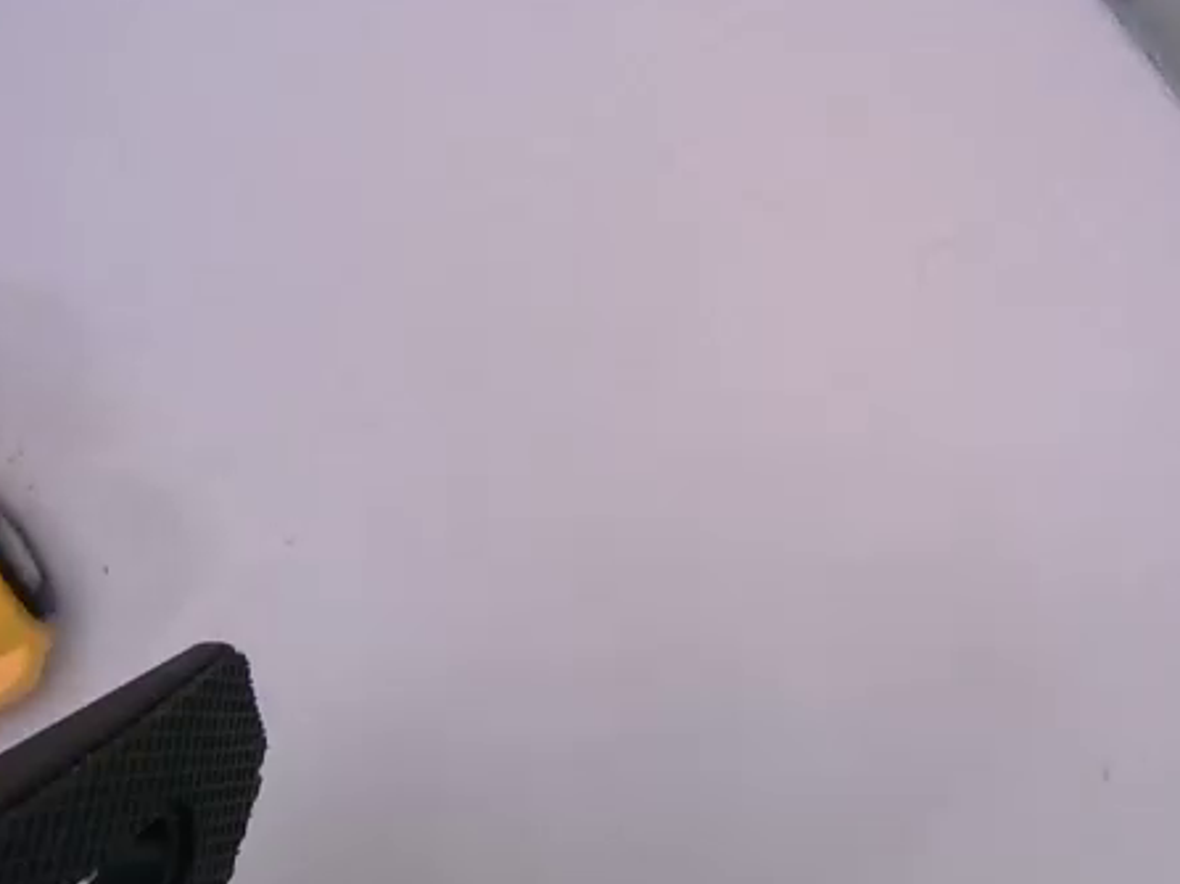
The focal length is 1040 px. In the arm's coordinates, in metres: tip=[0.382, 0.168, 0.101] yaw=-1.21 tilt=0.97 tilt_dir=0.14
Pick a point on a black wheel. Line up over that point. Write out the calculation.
Black wheel: pixel (6, 542)
Where the gripper would land: (550, 787)
Error right in the image ≈ -0.104 m
Error up in the image ≈ 0.038 m
Image right, in the arm's axes = (cos(yaw), sin(yaw)) = (cos(-1.21), sin(-1.21)) = (0.353, -0.936)
Image up, in the arm's axes = (-sin(yaw), cos(yaw)) = (0.936, 0.353)
Move = error right × image right + error up × image up = -0.104 × (0.353, -0.936) + 0.038 × (0.936, 0.353) = (-0.001, 0.111) m
New position = tip + move = (0.382, 0.168) + (-0.001, 0.111) = (0.381, 0.279) m
Distance to move = √((-0.001)² + 0.111²) = 0.111 m
Lined up before the move (within 0.02 m)? 0.111 ≥ 0.02, so no
